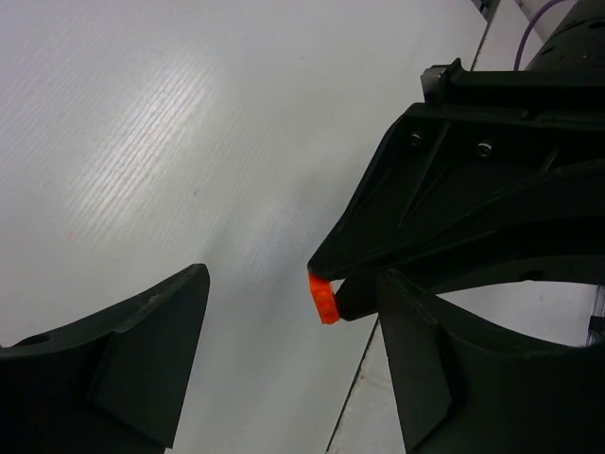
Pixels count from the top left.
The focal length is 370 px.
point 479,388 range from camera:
62 mm
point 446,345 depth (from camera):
77 mm
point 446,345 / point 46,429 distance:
76 mm
